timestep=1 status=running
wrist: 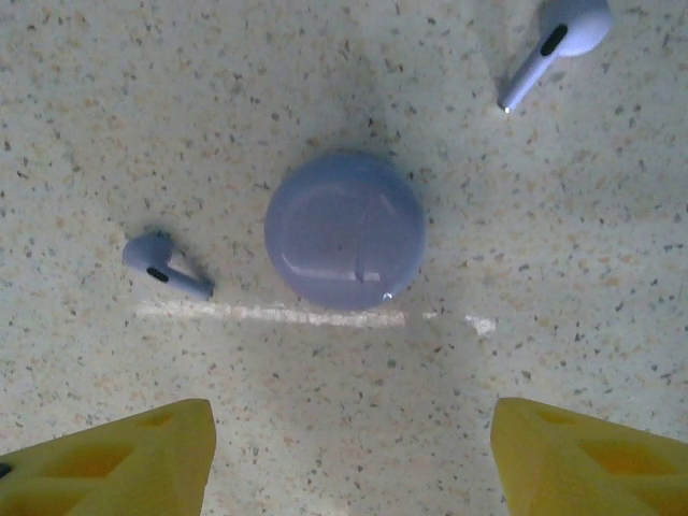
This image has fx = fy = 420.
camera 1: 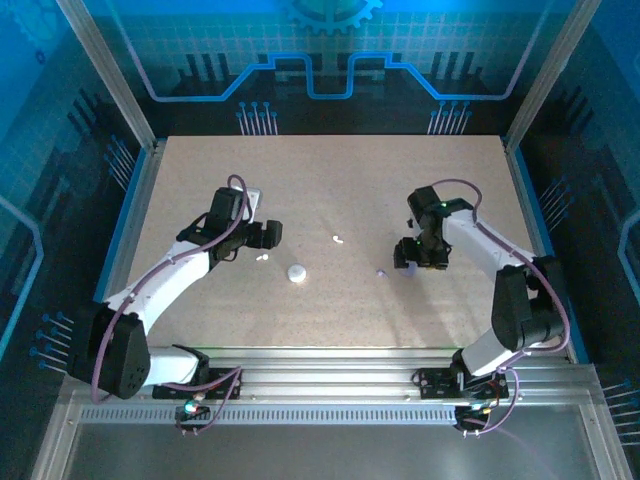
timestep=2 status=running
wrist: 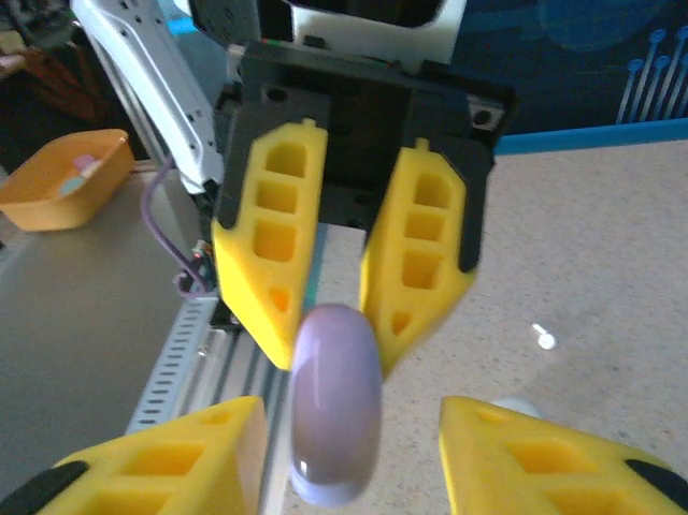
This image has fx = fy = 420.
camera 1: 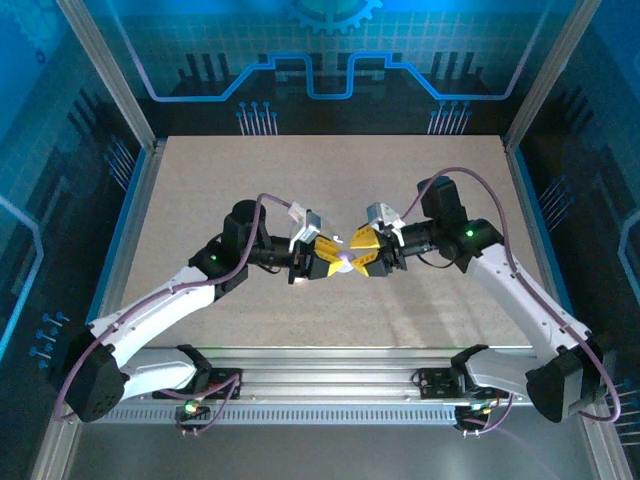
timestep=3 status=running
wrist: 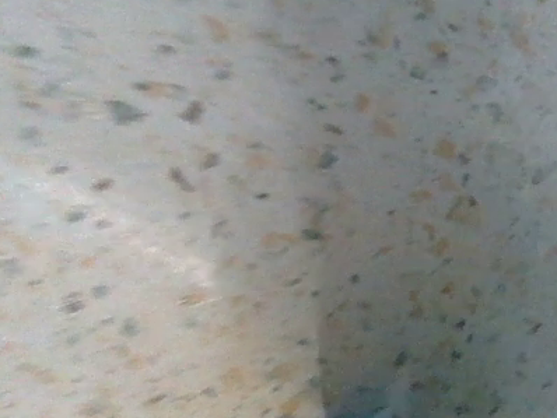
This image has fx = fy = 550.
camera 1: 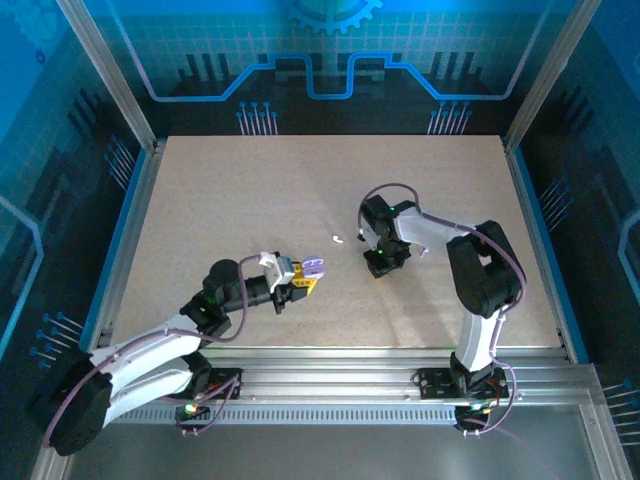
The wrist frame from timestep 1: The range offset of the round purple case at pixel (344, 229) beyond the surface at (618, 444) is 2.1 in.
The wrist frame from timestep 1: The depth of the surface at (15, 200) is 5.9 in.
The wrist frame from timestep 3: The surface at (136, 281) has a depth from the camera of 3.6 in.
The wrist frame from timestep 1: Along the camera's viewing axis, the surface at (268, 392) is 6.8 in out.
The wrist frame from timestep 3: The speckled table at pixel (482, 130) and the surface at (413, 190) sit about 0.5 in from each other.
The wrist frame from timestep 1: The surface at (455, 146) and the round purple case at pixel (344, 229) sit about 1.7 in from each other.
